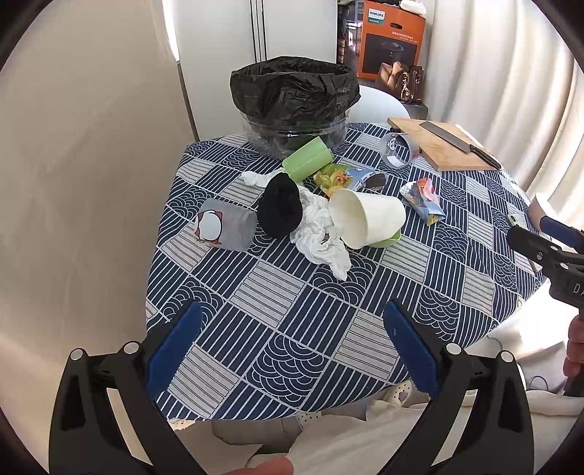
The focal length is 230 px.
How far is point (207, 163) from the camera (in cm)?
46.1
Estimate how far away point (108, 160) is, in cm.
41.8
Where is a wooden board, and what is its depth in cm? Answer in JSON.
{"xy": [442, 155], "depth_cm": 45.3}
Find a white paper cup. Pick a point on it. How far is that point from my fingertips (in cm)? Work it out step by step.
Where the fingertips would meet: at (290, 296), depth ≈ 13.1 cm
White paper cup: at (365, 218), depth ≈ 24.3 cm
Forward = object depth - fingertip depth = 24.3 - 13.1 = 11.2 cm
Right of the fingertips ≈ 8.4 cm
Down from the fingertips ≈ -5.6 cm
Straight-line distance = sqrt(forward^2 + right^2 + down^2) = sqrt(11.2^2 + 8.4^2 + (-5.6)^2) = 15.1 cm
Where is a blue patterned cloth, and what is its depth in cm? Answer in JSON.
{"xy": [291, 338], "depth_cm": 24.9}
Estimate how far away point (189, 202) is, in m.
0.391
